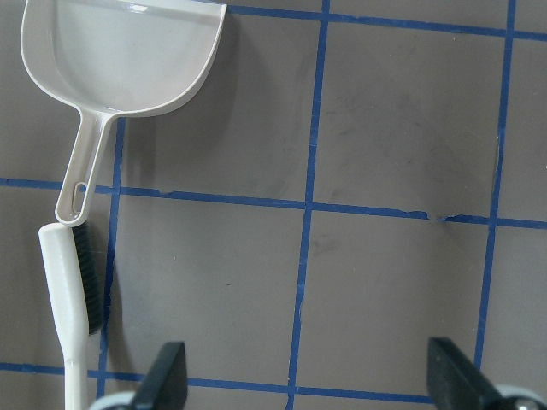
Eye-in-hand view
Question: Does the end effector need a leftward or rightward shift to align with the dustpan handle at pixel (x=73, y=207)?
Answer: Left

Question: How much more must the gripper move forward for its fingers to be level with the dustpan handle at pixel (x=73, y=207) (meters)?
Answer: 0.291 m

